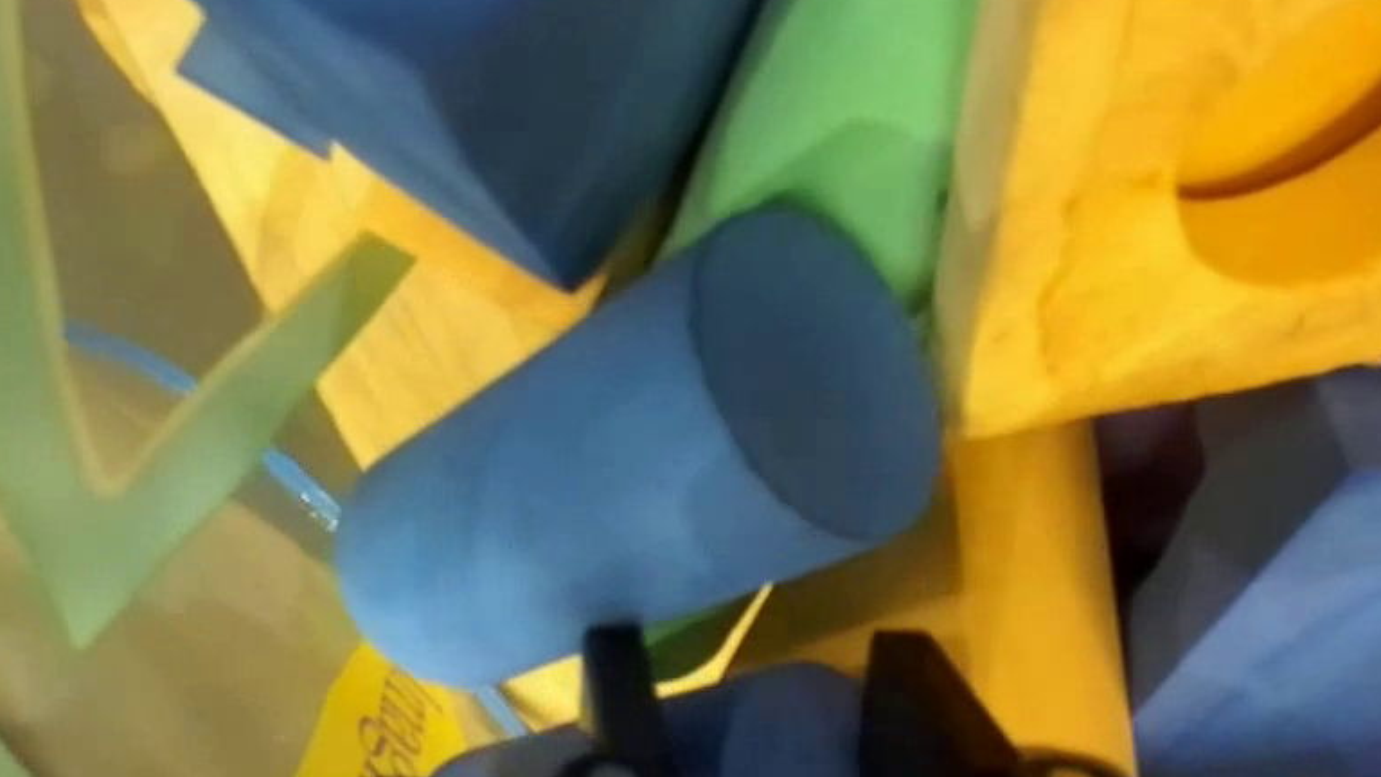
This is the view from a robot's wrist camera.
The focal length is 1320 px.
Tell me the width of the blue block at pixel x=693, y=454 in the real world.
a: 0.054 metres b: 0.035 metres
b

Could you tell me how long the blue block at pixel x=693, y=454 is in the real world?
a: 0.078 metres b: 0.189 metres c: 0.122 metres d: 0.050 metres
a

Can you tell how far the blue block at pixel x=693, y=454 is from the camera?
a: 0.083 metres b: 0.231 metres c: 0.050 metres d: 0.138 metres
d

